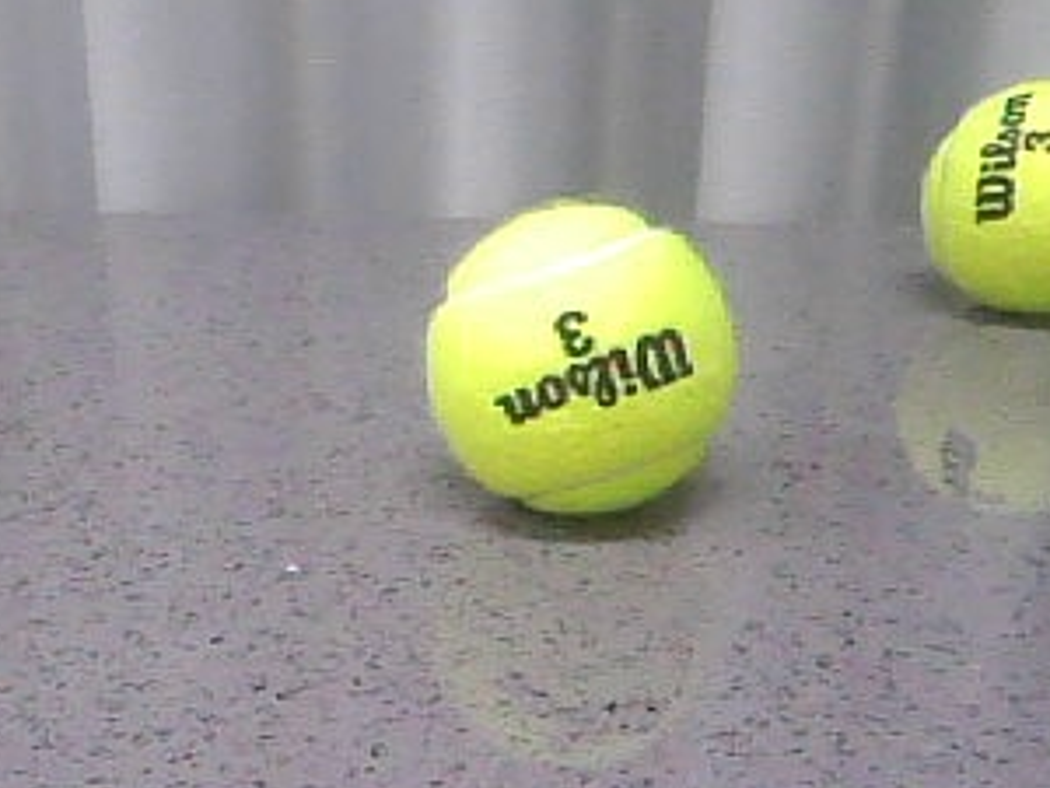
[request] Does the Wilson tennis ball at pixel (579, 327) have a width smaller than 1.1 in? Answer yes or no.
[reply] no
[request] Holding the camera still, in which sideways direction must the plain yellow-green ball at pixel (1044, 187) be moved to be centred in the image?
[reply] left
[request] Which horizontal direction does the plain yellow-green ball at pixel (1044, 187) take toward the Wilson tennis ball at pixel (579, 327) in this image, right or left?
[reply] left
